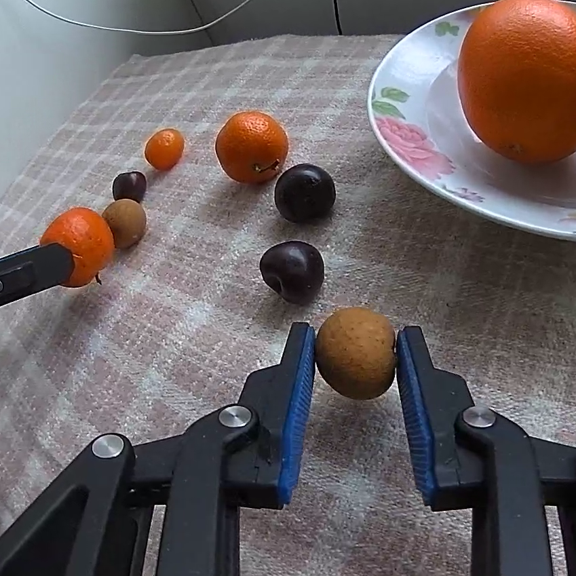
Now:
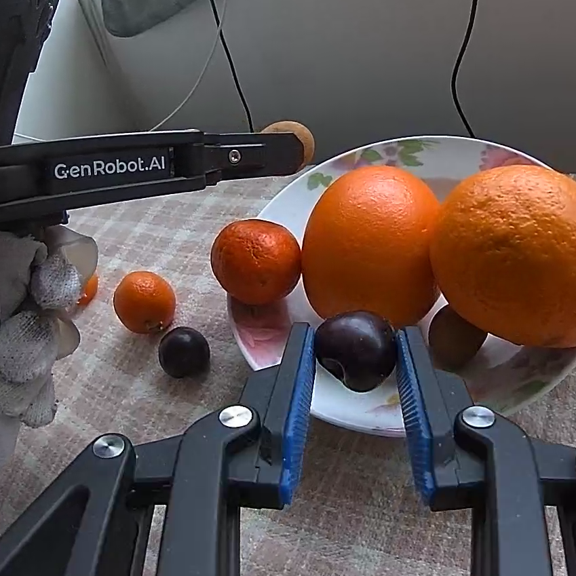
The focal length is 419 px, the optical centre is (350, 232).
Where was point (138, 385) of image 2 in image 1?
[242, 238]
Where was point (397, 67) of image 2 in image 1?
out of view
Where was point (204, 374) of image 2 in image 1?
[327, 219]
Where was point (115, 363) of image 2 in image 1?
[210, 219]
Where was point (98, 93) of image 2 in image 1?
out of view
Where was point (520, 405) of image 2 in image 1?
out of view
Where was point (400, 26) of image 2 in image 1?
out of view
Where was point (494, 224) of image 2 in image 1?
out of view
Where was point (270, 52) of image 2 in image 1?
out of view
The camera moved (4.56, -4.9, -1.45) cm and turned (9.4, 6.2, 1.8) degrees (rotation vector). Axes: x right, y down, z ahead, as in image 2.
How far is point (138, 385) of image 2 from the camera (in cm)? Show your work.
In image 1: (242, 238)
Lens distortion: too large to triangulate
Depth: about 19.9 cm
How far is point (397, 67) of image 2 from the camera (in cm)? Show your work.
In image 1: out of view, so can't triangulate
Depth: about 37.0 cm
